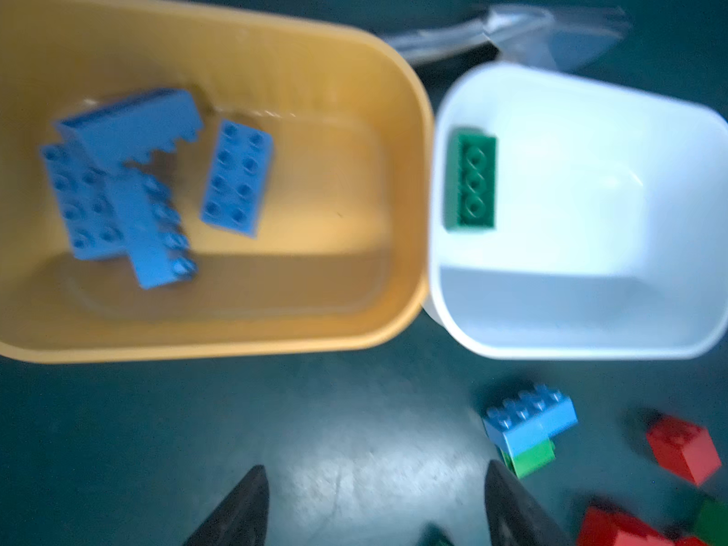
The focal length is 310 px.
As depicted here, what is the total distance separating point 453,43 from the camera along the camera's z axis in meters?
0.228

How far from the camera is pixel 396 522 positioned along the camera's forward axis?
9.41 inches

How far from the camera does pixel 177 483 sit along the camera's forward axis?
0.216 m

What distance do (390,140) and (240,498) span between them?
21.6 centimetres

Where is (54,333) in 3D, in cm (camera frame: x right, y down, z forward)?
(-16.5, 3.0, 16.7)

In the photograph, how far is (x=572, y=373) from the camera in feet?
0.876

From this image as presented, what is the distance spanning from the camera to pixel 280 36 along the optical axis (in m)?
0.175

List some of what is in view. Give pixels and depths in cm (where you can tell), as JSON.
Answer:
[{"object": "white tub", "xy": [652, 331], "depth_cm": 24.3}, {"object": "yellow tub", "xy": [408, 198]}]

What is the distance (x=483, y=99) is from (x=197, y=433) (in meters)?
0.288

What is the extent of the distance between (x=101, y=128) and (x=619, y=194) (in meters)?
0.383

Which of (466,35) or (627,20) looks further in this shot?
(627,20)

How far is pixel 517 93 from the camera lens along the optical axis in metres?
0.198

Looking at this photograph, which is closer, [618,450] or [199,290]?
[199,290]

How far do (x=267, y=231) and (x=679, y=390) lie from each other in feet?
1.348

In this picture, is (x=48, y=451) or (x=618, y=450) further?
(x=618, y=450)

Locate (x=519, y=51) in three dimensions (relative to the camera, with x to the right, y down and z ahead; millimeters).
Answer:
(123, -161, 250)

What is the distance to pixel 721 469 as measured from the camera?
0.292 meters

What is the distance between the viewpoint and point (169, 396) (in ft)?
0.714
